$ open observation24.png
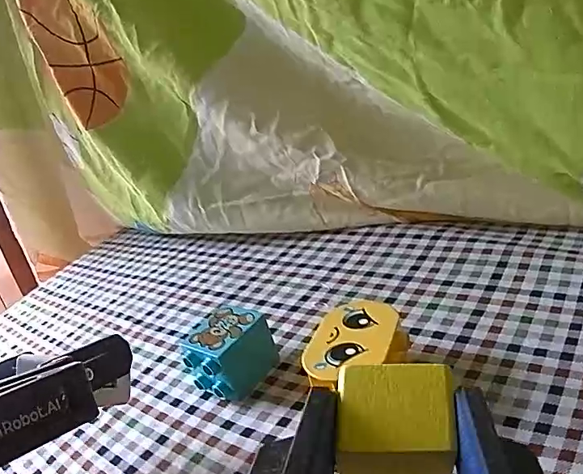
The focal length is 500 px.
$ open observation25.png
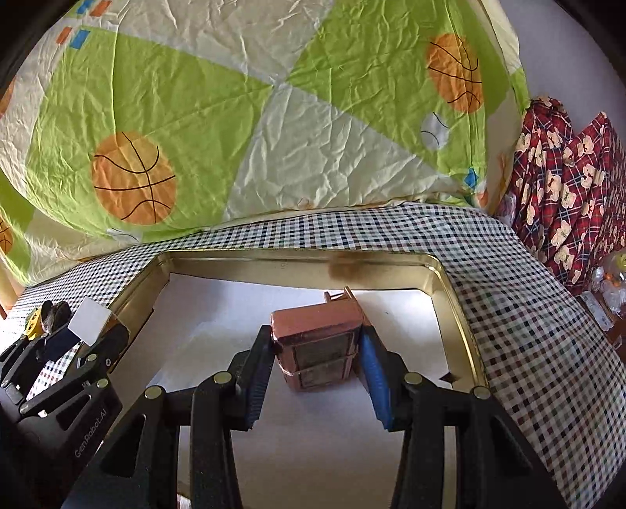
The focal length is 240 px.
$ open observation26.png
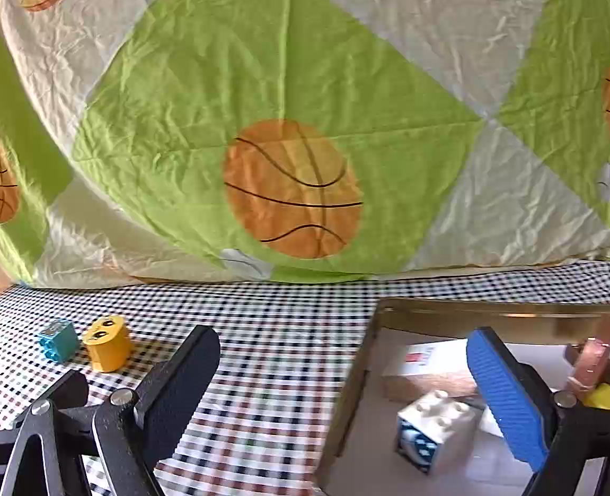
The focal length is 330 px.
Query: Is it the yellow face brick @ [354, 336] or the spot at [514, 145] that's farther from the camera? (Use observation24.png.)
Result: the spot at [514, 145]
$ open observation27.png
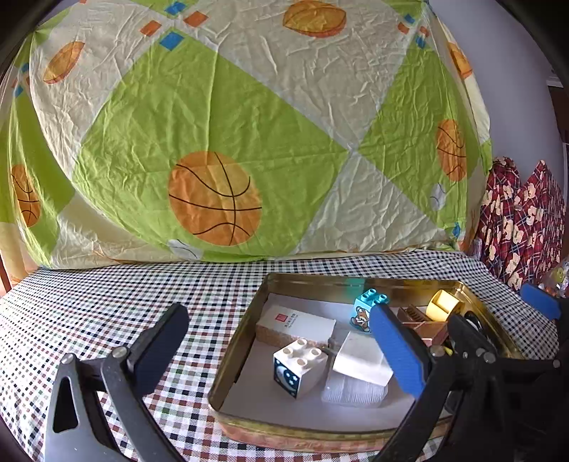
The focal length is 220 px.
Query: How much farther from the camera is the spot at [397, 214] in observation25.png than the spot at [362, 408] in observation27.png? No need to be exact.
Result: 0.23m
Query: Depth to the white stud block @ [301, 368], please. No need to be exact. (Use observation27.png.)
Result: about 0.14m
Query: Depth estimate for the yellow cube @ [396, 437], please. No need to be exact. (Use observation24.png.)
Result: about 0.10m
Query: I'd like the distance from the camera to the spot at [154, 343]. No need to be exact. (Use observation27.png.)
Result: about 0.07m
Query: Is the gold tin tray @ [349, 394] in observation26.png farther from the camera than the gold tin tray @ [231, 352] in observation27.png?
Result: yes
